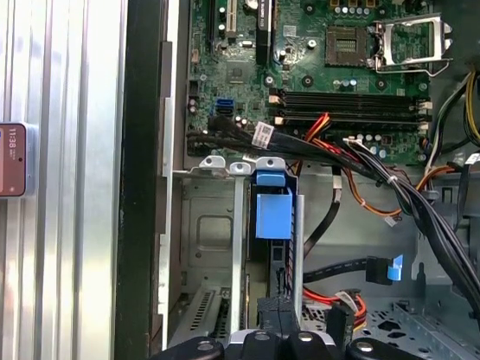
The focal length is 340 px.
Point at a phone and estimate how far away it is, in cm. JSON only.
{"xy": [3, 159], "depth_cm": 34.5}
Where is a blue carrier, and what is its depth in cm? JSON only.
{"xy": [272, 214], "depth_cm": 20.2}
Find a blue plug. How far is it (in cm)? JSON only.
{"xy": [385, 268], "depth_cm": 17.6}
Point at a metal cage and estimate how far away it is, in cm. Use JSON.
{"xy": [207, 227], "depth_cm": 35.2}
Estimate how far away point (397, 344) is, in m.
0.274
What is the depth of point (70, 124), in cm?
35.7
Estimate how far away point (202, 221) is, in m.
0.352
